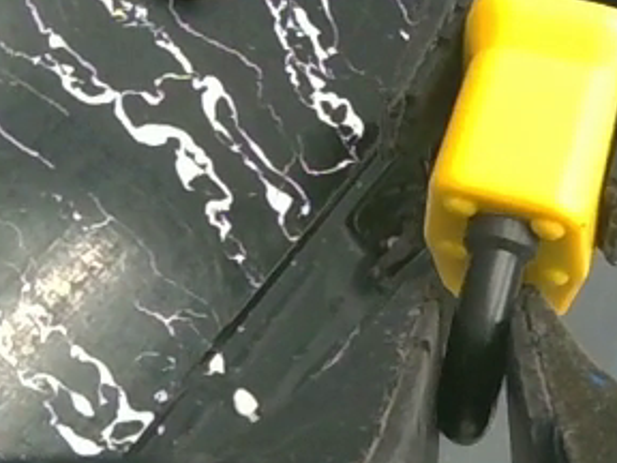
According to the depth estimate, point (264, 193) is 23 inches from the camera.
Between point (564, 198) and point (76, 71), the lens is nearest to point (564, 198).
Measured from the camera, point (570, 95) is 5 inches away.
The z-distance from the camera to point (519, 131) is 5 inches.
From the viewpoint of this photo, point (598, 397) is 4 inches away.
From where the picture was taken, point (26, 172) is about 20 inches away.
